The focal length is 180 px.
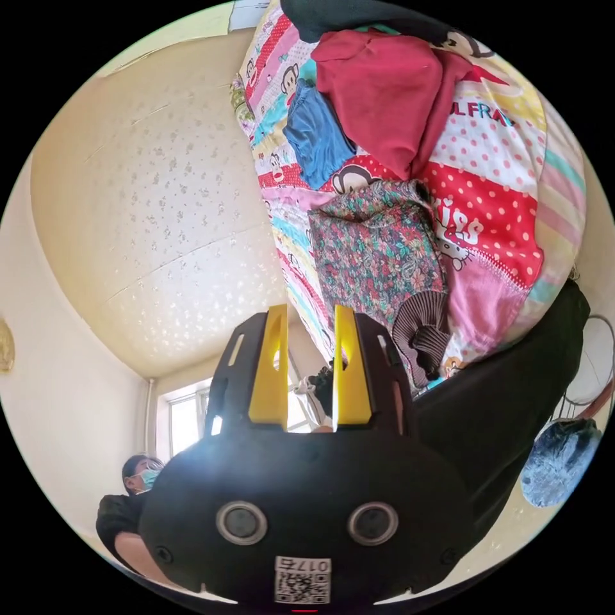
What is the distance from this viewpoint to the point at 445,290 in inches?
7.42

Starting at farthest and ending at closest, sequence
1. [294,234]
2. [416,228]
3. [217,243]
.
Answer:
[217,243]
[294,234]
[416,228]

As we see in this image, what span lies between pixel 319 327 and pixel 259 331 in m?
0.977

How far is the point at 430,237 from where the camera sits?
0.590 ft

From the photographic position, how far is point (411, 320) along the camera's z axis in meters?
0.263

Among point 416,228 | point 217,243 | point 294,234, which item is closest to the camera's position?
point 416,228

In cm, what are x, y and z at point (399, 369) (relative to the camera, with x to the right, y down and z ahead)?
(4.3, 2.5, 7.4)

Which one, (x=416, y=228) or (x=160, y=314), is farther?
(x=160, y=314)

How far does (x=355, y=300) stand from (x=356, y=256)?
128mm

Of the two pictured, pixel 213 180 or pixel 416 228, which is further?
pixel 213 180

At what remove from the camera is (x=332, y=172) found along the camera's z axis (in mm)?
329

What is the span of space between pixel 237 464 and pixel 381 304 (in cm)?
35.1

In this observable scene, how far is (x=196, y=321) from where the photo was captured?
5.079 ft

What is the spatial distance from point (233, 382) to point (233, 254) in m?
1.449

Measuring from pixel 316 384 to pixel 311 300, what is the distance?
0.462 meters

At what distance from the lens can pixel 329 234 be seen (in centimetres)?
45.1

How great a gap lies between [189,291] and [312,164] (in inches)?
56.51

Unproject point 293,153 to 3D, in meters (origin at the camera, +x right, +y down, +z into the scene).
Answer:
(-0.042, -0.518, 0.437)

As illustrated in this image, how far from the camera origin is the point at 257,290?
5.266 ft

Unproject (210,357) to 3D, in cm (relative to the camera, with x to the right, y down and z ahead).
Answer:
(-112.6, 49.0, 188.8)

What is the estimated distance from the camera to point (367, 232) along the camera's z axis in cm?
29.1

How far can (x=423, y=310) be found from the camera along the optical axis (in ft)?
0.769

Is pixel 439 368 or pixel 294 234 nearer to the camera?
pixel 439 368
